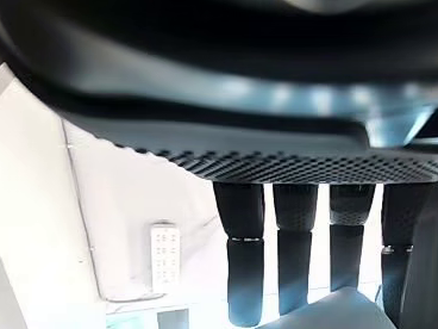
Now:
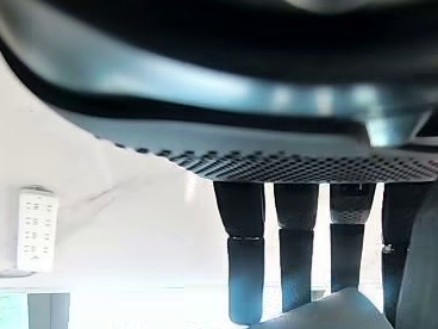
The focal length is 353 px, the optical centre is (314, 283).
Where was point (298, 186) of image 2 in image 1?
on the gripper
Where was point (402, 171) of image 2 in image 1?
on the gripper
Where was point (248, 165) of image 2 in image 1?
on the gripper
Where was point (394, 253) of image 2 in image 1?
on the gripper
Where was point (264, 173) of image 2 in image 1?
on the gripper
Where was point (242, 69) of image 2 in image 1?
on the gripper
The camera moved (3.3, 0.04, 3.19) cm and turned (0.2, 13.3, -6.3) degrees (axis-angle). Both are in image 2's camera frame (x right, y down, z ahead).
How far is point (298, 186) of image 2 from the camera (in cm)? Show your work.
Match in image 1: it moves with the camera, so can't triangulate
Estimated depth ~ 12.5 cm
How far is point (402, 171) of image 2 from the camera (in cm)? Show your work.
Match in image 1: it moves with the camera, so can't triangulate
Estimated depth ~ 7.4 cm
